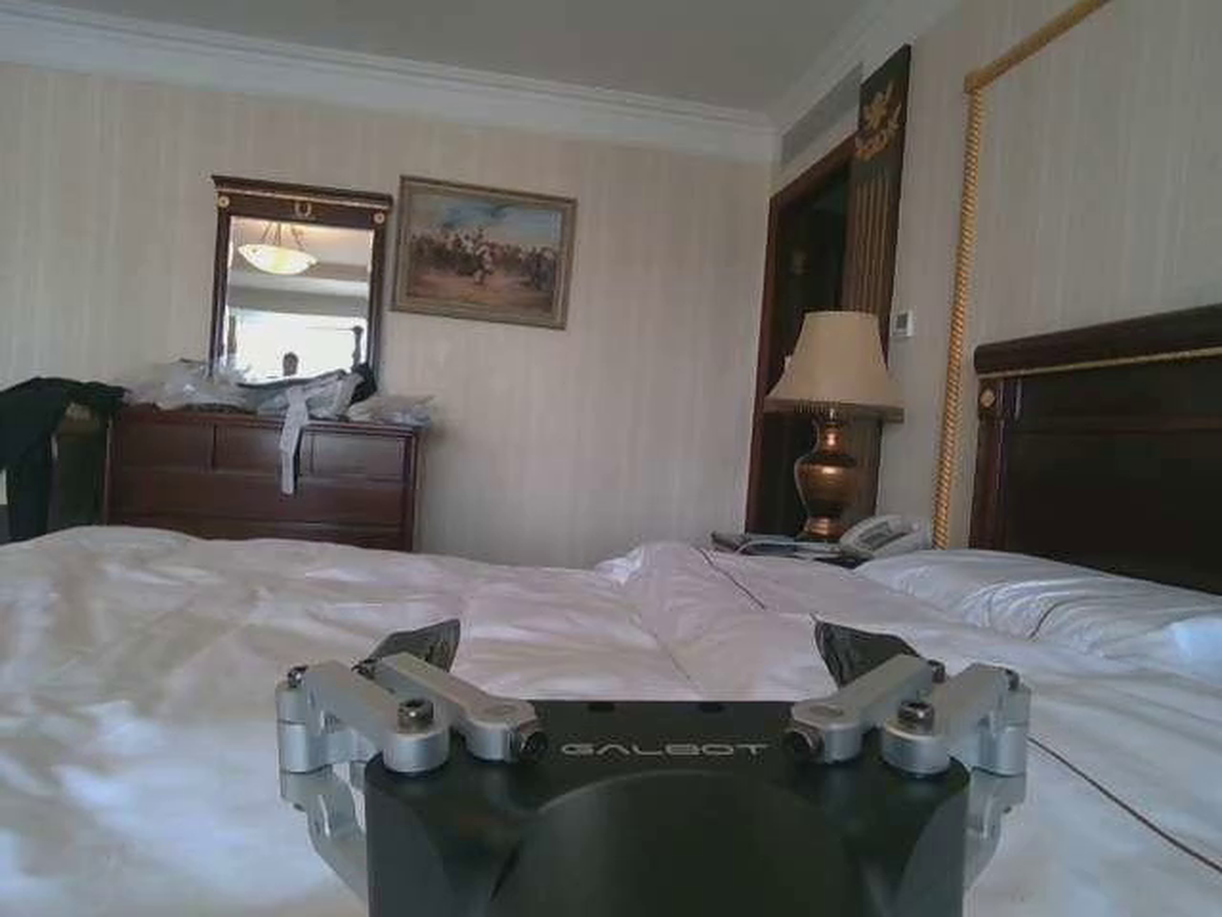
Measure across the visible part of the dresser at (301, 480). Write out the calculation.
Physical span ≈ 116.4 cm
Edges: (107, 467), (418, 489)
Apparent span = √((418 - 107)² + (489 - 467)²) = 312 px
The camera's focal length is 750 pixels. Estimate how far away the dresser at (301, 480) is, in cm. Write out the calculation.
Depth = focal length × physical span / apparent span = 750 × 116.4 / 312 = 279.8 cm
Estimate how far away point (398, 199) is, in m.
3.421
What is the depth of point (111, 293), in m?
3.236
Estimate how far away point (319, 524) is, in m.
2.957
